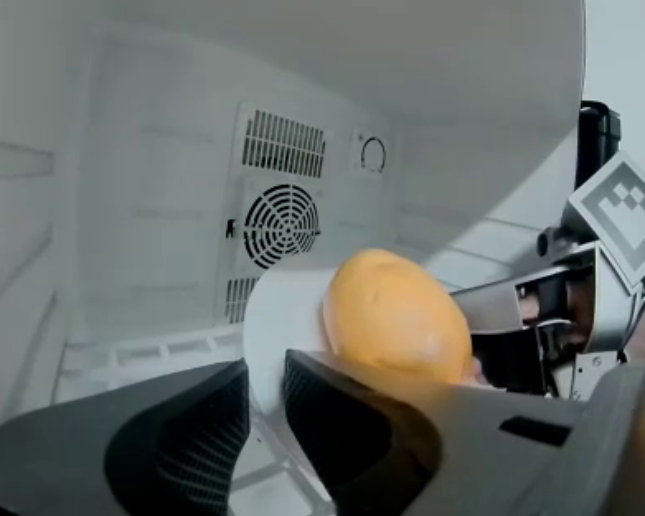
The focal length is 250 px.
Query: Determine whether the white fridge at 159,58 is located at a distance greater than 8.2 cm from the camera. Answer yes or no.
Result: Yes
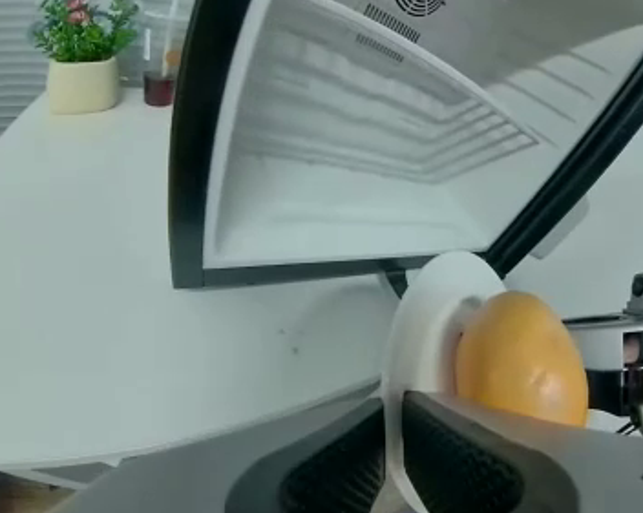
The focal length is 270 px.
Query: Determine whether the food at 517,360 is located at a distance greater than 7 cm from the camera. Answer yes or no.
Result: Yes
